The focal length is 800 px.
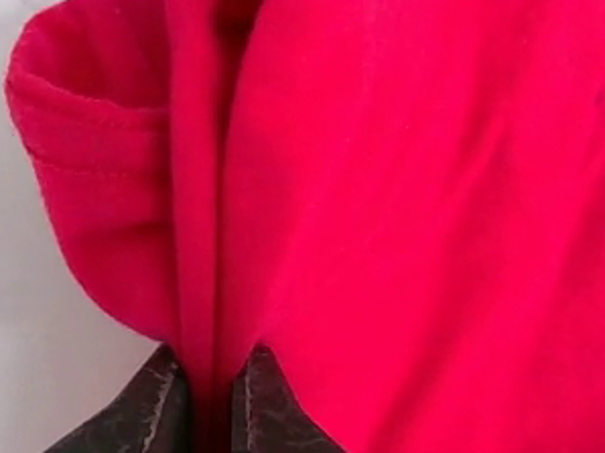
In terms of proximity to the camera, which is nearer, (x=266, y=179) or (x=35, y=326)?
(x=266, y=179)

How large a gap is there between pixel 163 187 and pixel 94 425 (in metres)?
0.040

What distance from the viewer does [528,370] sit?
19.4 cm

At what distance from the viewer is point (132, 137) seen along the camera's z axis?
0.121 m

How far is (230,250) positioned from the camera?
124 millimetres

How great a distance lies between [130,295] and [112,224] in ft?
0.040

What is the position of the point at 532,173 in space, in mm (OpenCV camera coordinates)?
(52, -12, 187)

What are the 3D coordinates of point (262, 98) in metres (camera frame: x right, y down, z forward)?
(-0.006, -0.019, 0.123)

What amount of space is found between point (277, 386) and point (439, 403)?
0.075m

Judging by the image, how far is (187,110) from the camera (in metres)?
0.119

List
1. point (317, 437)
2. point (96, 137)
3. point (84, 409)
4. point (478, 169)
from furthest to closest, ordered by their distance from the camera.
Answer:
point (84, 409), point (478, 169), point (96, 137), point (317, 437)

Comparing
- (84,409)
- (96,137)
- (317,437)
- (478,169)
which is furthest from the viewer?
(84,409)

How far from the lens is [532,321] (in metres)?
0.193

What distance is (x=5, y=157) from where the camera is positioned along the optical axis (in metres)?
0.187

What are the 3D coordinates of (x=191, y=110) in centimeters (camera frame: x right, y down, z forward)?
(-1.7, -1.7, 12.0)

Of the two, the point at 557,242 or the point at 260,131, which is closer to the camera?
the point at 260,131

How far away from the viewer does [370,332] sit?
168 millimetres

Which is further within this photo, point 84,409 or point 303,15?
point 84,409

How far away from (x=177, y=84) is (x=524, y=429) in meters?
0.127

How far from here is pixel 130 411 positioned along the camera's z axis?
0.104 metres

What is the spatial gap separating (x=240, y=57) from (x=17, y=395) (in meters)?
0.118

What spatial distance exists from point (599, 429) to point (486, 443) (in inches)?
1.36

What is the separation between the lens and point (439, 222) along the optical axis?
0.178 m
